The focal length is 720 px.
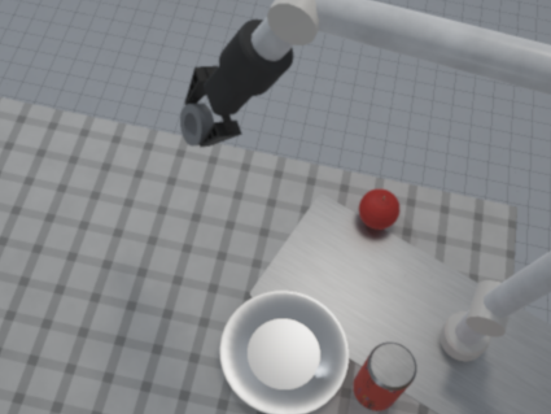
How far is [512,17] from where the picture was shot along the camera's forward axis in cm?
230.0

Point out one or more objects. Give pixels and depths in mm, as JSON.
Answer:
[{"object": "can", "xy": [384, 377], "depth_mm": 946}, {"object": "plate", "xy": [284, 353], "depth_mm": 1072}]

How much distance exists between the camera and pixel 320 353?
1.08m

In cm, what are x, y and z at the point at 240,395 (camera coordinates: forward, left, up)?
(102.6, 5.0, -26.9)

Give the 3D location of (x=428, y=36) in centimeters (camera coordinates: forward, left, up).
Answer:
(65.5, -13.7, 15.3)

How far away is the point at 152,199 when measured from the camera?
118.9cm

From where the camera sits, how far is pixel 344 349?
3.513ft

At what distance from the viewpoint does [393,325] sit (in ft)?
3.65

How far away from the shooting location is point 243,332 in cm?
107.7

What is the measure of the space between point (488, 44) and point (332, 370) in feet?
1.89

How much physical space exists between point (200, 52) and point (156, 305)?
1208mm

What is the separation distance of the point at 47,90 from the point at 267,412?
135.3cm

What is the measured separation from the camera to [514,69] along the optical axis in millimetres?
630

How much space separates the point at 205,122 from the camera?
2.940 feet
